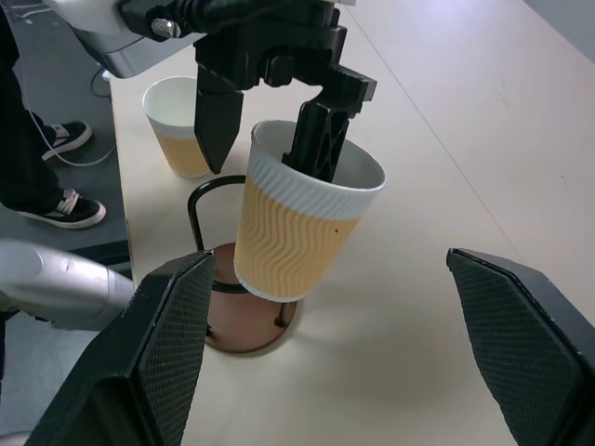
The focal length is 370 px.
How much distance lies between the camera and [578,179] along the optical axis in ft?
1.617

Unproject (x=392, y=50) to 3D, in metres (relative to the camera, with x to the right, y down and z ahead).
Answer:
(0.165, -0.284, 0.599)

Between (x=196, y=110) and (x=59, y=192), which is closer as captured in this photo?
(x=196, y=110)

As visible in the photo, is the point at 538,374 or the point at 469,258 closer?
the point at 538,374

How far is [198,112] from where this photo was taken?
0.681 ft

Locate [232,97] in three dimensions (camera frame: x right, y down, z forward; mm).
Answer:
(-34, -73, 211)

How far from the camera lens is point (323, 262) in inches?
8.34

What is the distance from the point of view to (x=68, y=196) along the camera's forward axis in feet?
3.832

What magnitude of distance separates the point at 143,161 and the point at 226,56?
306 millimetres

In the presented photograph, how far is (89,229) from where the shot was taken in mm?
1220

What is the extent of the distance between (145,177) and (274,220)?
10.53 inches

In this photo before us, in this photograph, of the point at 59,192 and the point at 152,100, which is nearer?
the point at 152,100

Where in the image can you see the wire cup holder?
(244, 321)

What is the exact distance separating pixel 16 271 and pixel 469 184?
0.539 metres

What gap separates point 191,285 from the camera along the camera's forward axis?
0.083 metres

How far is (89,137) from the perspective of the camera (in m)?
1.413

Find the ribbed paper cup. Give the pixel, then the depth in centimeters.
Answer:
[296, 229], 18.6 centimeters

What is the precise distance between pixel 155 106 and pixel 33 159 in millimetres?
931

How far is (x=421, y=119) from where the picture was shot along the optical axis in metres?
0.514
